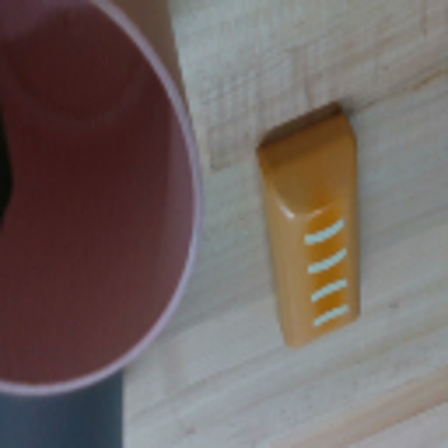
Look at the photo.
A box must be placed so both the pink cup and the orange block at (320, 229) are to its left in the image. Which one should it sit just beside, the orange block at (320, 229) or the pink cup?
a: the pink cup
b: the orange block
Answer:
b
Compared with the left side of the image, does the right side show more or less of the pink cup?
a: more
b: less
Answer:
b
